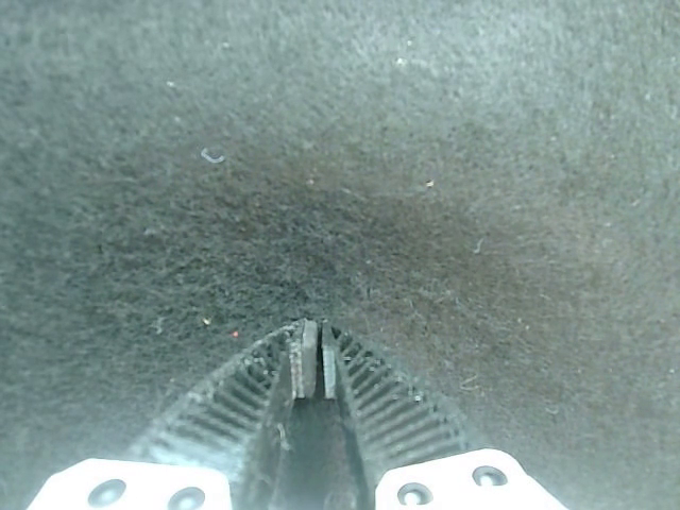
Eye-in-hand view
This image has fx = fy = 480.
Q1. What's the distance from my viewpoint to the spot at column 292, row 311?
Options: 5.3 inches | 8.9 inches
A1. 5.3 inches

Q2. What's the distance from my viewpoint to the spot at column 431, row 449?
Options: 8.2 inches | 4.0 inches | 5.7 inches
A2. 4.0 inches

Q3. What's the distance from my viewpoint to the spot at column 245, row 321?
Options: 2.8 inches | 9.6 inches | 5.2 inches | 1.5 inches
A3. 5.2 inches

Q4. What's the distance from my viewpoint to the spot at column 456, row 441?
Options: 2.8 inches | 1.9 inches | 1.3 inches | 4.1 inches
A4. 4.1 inches

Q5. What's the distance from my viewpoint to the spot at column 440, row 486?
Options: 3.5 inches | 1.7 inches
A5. 3.5 inches

